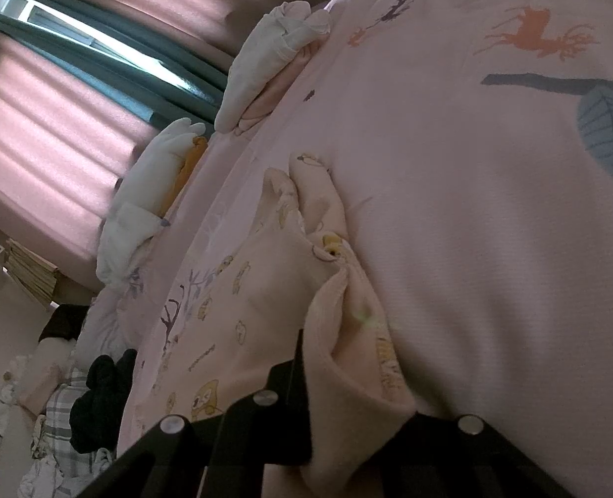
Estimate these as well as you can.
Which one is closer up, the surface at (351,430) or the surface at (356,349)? The surface at (351,430).
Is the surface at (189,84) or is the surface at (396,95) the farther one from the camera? The surface at (189,84).
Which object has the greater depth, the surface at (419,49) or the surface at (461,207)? The surface at (419,49).
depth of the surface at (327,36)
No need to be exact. 0.43 metres.
